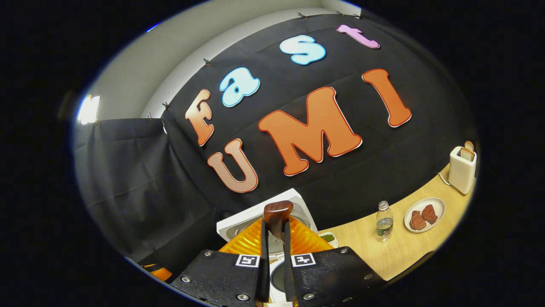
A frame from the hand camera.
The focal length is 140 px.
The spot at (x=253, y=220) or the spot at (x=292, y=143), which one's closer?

the spot at (x=253, y=220)

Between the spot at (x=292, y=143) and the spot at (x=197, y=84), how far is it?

77.1cm

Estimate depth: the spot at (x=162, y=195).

58.1cm

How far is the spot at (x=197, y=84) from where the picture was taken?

68.8cm

